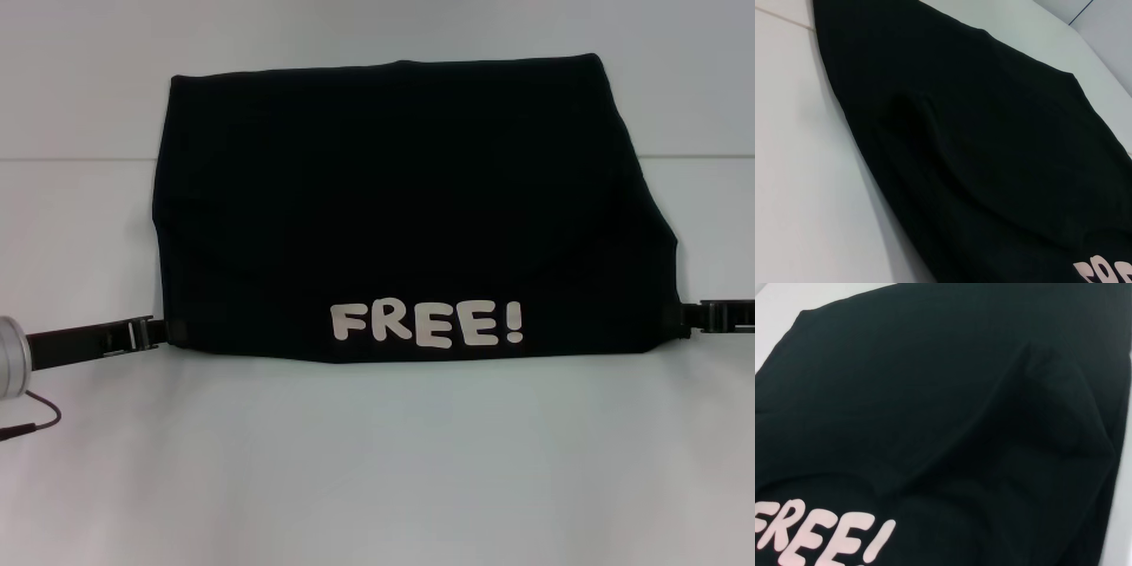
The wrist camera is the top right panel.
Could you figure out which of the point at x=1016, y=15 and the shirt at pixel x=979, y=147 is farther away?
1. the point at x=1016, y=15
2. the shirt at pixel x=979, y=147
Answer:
1
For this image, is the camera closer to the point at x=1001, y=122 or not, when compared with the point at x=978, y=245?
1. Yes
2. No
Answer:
2
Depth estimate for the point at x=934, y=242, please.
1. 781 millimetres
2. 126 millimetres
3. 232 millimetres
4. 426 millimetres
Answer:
3
